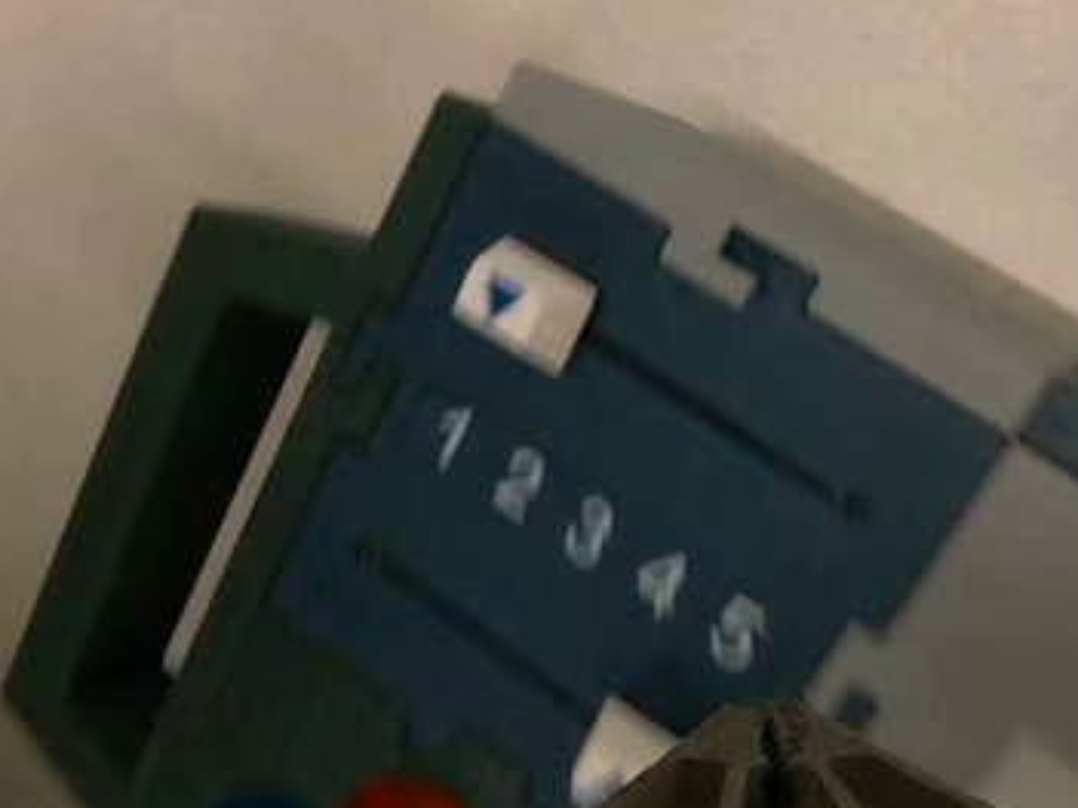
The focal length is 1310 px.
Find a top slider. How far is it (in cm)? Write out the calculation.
Pixel: (523, 308)
Endpoints: (501, 344), (550, 259)
Apparent size = sqrt((550 - 501)^2 + (344 - 259)^2) = 98 px
Physical size: about 1.6 cm
Distance = focal length * physical size / apparent size = 1310 * 1.6 / 98 = 21.4 cm
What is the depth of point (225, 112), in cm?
33.6
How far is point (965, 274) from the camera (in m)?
0.28
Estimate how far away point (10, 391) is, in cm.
37.5
